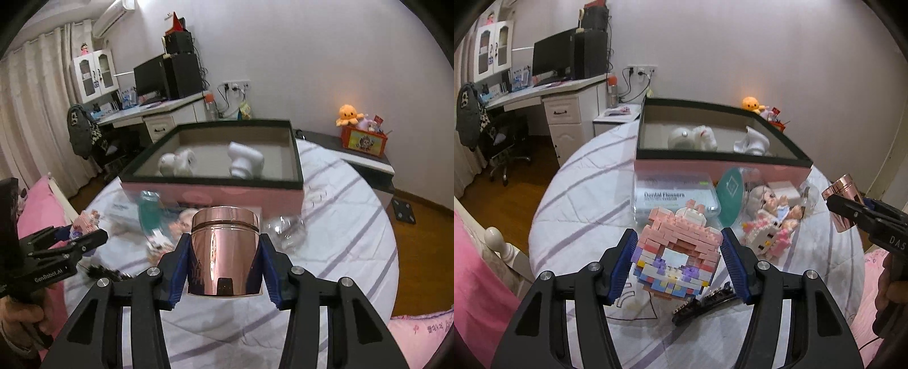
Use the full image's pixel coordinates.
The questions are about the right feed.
the teal disc at pixel (x=730, y=196) distance from lens: 6.7 in
estimated 3D distance, pixel (x=634, y=180) to the teal disc at pixel (x=730, y=196): 4.0 in
pixel (x=582, y=264) or the small doll at pixel (x=772, y=202) nearer camera: Pixel (x=582, y=264)
distance camera to pixel (x=786, y=79): 41.1 in
